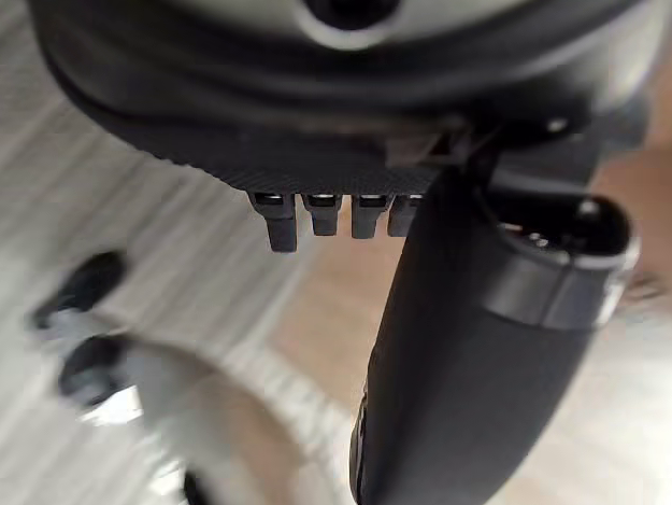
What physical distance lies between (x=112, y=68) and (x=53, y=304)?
0.702 m

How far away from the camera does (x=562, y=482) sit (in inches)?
16.58

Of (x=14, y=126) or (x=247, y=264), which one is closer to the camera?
(x=14, y=126)

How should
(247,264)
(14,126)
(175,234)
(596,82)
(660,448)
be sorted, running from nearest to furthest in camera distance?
(596,82) → (660,448) → (14,126) → (175,234) → (247,264)

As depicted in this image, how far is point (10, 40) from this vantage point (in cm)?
44.9

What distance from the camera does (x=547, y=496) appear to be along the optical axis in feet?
1.399

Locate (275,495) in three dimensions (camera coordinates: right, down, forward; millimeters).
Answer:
(-42, 171, 216)

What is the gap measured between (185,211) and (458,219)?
71.6 centimetres

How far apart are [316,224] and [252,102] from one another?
0.362 ft

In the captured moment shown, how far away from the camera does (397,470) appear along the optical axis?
53 mm

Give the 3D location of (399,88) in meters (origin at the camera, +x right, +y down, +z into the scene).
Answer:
(0.009, -0.022, 0.044)

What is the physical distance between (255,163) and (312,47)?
2.4 cm

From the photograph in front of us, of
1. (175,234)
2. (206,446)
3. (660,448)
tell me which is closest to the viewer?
(206,446)

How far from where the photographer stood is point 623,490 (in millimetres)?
385

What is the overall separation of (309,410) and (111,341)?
572mm

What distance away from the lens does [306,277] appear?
0.842m

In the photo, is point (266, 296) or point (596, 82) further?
point (266, 296)

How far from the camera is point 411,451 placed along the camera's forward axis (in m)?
0.051

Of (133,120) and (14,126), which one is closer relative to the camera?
(133,120)

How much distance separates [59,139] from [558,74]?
0.680 meters

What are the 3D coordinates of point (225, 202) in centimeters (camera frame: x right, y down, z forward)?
(-24.7, -11.0, 73.0)

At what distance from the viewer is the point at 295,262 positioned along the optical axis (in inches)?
35.04

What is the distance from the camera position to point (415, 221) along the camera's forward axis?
54 mm
